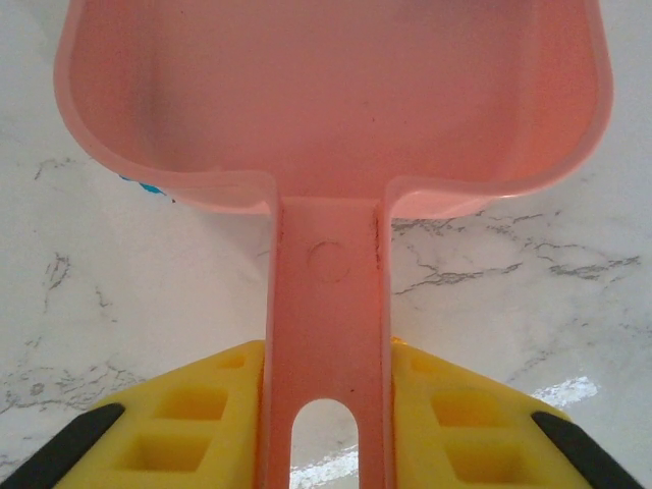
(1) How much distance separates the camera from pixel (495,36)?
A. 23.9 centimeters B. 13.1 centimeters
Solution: B
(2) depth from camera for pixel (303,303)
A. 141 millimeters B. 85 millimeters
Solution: B
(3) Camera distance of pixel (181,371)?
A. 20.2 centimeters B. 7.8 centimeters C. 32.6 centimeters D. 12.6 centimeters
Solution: B
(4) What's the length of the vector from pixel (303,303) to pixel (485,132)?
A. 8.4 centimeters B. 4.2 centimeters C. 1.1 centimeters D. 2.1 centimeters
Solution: A
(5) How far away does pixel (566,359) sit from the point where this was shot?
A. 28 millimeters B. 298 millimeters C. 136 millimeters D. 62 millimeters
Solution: C
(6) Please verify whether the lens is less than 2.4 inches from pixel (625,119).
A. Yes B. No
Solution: B
